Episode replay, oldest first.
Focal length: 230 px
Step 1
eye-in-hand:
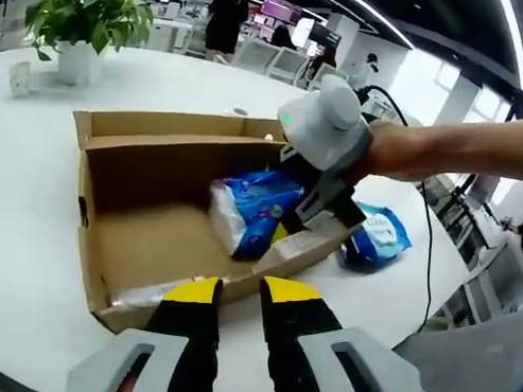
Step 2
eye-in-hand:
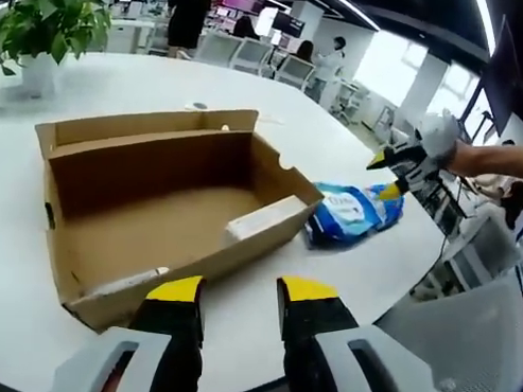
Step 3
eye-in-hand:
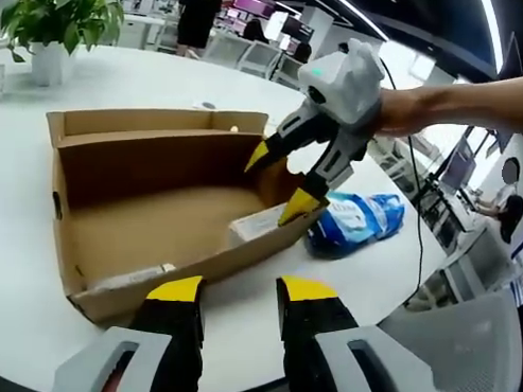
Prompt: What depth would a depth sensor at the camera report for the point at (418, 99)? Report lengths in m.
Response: 0.189

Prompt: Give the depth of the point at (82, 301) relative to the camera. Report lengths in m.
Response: 0.096

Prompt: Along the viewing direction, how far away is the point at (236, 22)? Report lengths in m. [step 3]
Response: 2.714

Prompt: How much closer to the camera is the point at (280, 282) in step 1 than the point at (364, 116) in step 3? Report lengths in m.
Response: 0.095

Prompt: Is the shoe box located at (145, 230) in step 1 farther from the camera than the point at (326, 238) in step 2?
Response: No.

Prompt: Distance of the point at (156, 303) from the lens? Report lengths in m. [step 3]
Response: 0.075

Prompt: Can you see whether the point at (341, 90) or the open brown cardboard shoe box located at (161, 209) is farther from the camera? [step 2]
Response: point at (341, 90)

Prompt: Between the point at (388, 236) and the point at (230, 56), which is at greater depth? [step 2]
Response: point at (230, 56)

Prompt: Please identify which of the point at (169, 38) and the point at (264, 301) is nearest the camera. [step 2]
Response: point at (264, 301)

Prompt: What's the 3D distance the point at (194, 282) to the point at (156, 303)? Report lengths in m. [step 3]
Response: 0.025

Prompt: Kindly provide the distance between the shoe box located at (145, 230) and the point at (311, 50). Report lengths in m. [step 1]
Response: 4.225

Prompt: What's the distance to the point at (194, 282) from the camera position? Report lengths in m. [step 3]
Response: 0.097

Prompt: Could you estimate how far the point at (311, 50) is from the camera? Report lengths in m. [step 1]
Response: 3.353

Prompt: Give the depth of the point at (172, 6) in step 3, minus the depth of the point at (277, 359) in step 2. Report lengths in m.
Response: 3.437

